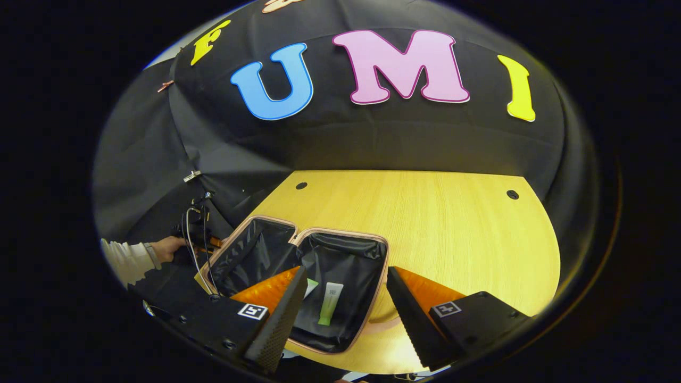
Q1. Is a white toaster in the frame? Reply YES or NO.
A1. NO

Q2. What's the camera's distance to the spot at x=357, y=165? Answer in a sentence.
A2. In camera coordinates, the spot at x=357, y=165 has a depth of 70.6 cm.

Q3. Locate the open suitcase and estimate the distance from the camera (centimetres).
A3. x=339, y=235, 34.2 cm

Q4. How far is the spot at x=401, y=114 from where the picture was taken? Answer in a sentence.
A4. The estimated depth of the spot at x=401, y=114 from the camera is 46.3 cm.

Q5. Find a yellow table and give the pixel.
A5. x=452, y=228

